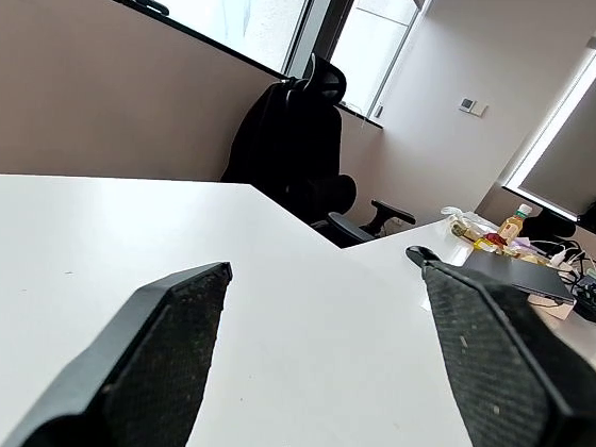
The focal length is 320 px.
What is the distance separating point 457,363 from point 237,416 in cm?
20.1

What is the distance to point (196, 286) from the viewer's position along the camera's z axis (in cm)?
7.9

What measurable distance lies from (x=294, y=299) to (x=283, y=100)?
922 millimetres

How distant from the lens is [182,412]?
71mm

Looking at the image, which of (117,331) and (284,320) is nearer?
(117,331)

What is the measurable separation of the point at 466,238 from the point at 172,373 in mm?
1189

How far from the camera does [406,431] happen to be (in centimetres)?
26.8

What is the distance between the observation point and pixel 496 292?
0.066 m

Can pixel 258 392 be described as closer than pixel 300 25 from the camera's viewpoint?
Yes

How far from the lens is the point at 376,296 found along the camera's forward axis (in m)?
0.468

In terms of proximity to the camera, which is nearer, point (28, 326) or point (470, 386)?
point (470, 386)

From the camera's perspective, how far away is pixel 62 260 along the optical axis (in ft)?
0.978

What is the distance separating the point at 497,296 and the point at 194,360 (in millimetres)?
70

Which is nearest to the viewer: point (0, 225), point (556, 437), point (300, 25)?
point (556, 437)

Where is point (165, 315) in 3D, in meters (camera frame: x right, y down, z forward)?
(-0.026, 0.019, 0.066)

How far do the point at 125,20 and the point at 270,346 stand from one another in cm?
97.4

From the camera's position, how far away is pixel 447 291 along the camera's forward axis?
81 mm

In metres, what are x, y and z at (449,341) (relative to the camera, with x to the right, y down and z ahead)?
(0.039, 0.030, 0.079)

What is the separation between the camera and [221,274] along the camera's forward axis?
0.098 meters

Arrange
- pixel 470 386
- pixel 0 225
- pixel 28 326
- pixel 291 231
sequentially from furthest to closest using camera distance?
pixel 291 231, pixel 0 225, pixel 28 326, pixel 470 386

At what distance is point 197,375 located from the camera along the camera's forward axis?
0.258 ft

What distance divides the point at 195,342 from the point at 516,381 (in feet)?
0.222

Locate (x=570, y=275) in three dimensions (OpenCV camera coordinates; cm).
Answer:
(99.2, 18.7, 110.7)
